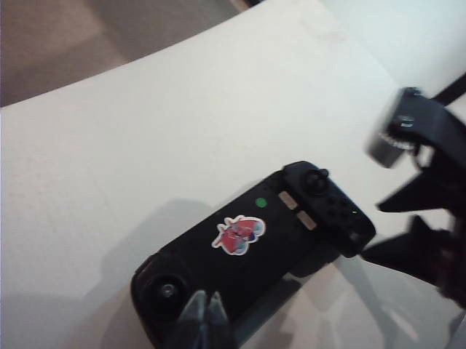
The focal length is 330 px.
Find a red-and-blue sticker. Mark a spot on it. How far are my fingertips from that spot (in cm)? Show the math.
Where the fingertips would meet: pixel (206, 307), depth ~ 9.5 cm
Red-and-blue sticker: pixel (239, 232), depth ~ 29.2 cm
Forward = object depth - fingertip depth = 29.2 - 9.5 = 19.7 cm
Right of the fingertips ~ 1.0 cm
Down from the fingertips ~ 1.3 cm
Total distance = sqrt(forward**2 + right**2 + down**2) = sqrt(19.7**2 + 1.0**2 + 1.3**2) = 19.8 cm
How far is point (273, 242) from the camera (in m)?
0.294
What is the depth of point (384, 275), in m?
0.356
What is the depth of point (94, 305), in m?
0.258
